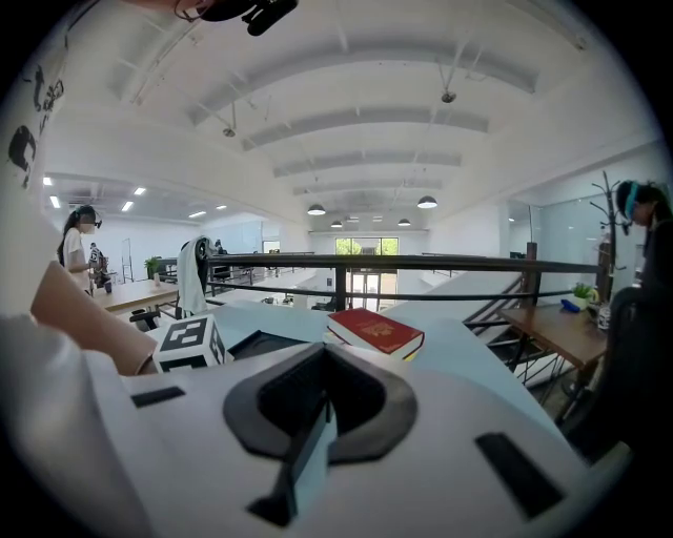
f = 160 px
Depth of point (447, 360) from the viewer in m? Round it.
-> 0.3 m.
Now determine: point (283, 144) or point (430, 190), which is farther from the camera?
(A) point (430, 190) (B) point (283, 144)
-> A
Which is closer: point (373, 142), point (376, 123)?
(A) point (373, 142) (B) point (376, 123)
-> B
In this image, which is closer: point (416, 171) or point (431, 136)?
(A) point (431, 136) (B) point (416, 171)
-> A
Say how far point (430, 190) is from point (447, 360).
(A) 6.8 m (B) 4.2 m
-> A
